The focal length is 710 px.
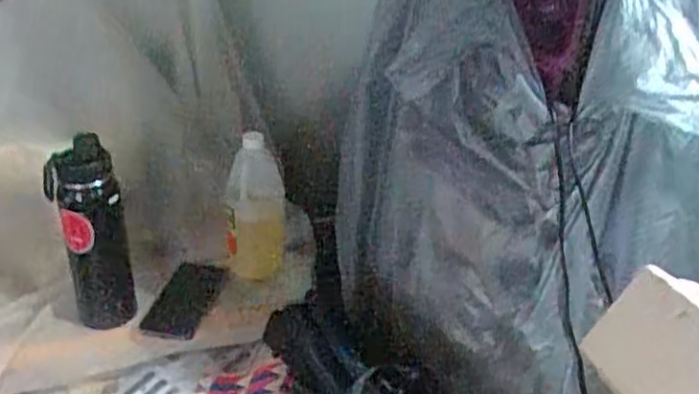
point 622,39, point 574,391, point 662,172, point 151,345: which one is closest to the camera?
point 622,39

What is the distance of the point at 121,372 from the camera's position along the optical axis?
107.9 centimetres

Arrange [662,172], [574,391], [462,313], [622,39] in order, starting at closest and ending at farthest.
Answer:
[622,39], [662,172], [574,391], [462,313]

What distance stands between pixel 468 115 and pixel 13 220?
81.8cm

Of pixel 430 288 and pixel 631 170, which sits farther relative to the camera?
pixel 430 288

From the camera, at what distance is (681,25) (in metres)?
0.57

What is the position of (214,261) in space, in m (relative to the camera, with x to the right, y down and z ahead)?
(-0.222, 0.106, 1.171)

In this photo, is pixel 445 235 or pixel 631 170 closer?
pixel 631 170

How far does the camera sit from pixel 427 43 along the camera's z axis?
0.71 metres

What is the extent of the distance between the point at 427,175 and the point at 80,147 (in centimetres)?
46.5

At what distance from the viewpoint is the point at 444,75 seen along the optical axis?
72.0 centimetres

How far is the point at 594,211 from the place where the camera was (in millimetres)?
658

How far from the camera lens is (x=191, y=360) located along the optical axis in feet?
3.61

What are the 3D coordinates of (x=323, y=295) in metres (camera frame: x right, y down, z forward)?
(-0.038, 0.146, 1.050)

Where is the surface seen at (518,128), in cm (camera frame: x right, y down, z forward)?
(15.8, -6.4, 66.6)

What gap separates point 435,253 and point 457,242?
0.263 ft

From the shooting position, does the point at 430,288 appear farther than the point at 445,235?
Yes

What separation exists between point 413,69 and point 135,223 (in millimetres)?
694

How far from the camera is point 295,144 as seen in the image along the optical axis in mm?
1151

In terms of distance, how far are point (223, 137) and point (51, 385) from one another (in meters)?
0.45

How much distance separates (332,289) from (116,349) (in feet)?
1.07

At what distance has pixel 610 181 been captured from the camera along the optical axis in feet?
2.11

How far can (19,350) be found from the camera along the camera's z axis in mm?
999
